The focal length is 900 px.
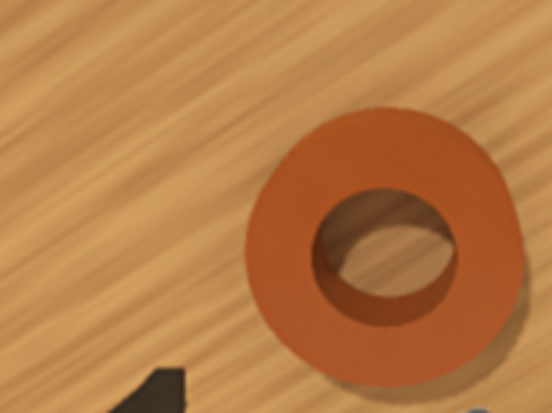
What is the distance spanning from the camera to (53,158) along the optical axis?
0.223 metres

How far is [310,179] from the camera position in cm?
19.4

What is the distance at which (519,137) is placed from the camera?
0.202m

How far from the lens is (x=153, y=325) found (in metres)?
0.230
